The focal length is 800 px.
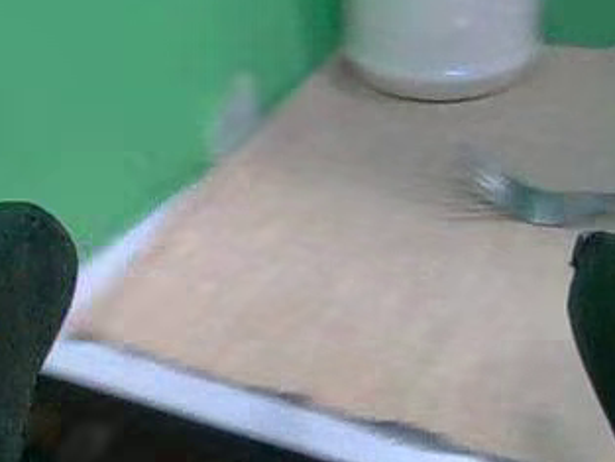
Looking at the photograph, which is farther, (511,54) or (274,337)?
(511,54)

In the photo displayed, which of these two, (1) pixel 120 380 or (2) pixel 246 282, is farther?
(2) pixel 246 282

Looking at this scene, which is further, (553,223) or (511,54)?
(511,54)

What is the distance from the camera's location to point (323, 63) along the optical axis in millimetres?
469

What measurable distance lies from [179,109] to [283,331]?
0.12 m

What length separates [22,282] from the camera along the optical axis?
8.4cm

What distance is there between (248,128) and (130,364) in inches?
6.43

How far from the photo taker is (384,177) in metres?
0.38

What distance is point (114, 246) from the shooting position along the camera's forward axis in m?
0.35

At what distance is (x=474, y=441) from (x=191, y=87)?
0.20 metres

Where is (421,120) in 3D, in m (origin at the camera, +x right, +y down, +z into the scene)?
(0.059, -0.058, 0.422)

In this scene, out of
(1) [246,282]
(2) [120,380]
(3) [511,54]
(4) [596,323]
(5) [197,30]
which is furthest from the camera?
(3) [511,54]

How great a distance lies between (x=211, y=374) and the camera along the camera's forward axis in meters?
0.29

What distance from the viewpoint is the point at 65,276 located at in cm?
10.1

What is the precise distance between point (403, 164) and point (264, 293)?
0.11m

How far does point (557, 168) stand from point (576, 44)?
0.478 feet

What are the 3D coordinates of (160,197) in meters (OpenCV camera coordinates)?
(-0.069, -0.016, 0.368)

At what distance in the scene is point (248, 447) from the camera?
0.26 m

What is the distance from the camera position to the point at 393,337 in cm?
29.7

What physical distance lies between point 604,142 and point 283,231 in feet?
0.55

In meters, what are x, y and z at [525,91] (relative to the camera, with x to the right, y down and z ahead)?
(0.120, -0.077, 0.446)

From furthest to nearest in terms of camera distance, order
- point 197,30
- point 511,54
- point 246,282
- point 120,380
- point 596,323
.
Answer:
point 511,54 → point 197,30 → point 246,282 → point 120,380 → point 596,323

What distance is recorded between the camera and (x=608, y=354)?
9.4 centimetres
